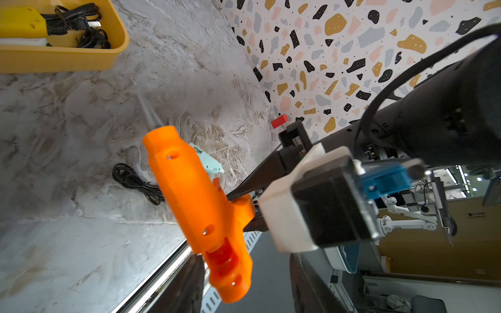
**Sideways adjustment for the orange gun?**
Left: 1.9 centimeters.

